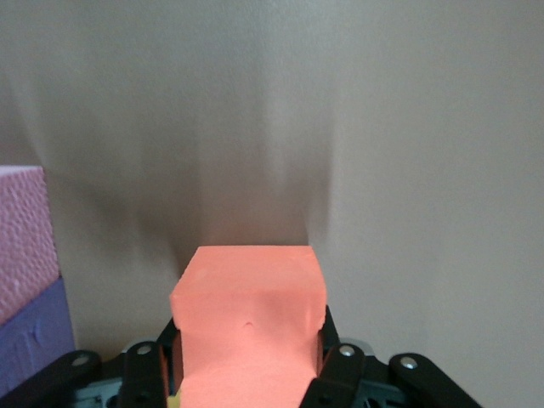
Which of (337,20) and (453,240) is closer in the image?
(337,20)

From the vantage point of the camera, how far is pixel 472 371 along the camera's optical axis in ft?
0.719

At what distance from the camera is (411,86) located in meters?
0.172

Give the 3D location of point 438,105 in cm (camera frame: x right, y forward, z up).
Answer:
(8.8, 17.6, 5.5)

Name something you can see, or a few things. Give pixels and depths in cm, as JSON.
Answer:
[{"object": "orange block", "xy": [248, 326], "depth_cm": 12.4}]

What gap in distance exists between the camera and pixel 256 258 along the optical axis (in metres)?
0.154

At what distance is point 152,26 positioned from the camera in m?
0.152

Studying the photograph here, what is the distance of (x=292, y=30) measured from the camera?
0.523ft

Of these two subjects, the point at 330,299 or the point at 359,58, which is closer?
the point at 359,58

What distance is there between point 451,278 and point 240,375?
0.473 feet

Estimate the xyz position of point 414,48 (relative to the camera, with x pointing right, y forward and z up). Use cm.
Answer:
(7.2, 16.8, 8.2)

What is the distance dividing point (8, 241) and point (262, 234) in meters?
0.113

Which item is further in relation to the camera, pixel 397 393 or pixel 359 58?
pixel 359 58

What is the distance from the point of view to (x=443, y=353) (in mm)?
213

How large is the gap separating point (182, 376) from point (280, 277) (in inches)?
2.28

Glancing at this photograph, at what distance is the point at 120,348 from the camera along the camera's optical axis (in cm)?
18.6

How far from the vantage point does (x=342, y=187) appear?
180 millimetres

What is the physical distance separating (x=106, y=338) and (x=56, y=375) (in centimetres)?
9.2
